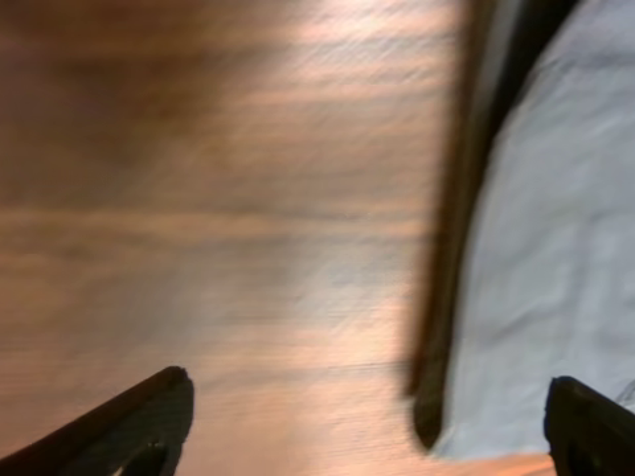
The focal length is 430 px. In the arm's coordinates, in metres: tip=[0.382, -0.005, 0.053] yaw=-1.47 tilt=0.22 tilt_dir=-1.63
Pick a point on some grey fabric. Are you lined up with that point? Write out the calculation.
Grey fabric: at (627, 278)
Where the gripper would land: (331, 254)
Error right in the image ≈ 0.129 m
Error up in the image ≈ -0.027 m
Image right, in the arm's axes = (cos(yaw), sin(yaw)) = (cos(-1.47), sin(-1.47)) = (0.101, -0.995)
Image up, in the arm's axes = (-sin(yaw), cos(yaw)) = (0.995, 0.101)
Move = error right · image right + error up · image up = 0.129 · (0.101, -0.995) + (-0.027) · (0.995, 0.101) = (-0.014, -0.131) m
Goal = tip + move = (0.382, -0.005) + (-0.014, -0.131) = (0.368, -0.136) m
Distance to move = √((-0.014)² + (-0.131)²) = 0.132 m
Lined up (within 0.02 m)? 0.132 ≥ 0.02, so no
